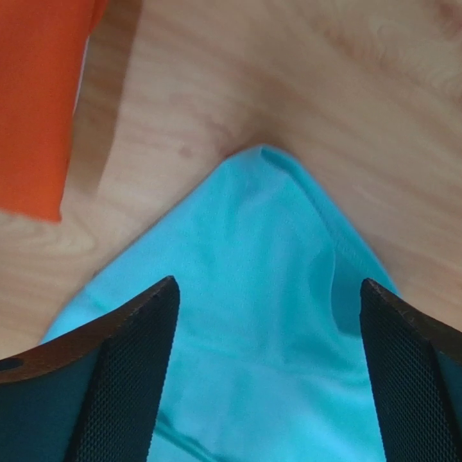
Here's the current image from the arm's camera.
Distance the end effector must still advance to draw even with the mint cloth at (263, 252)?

Around 6.9 cm to go.

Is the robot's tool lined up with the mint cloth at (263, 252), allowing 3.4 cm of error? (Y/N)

N.

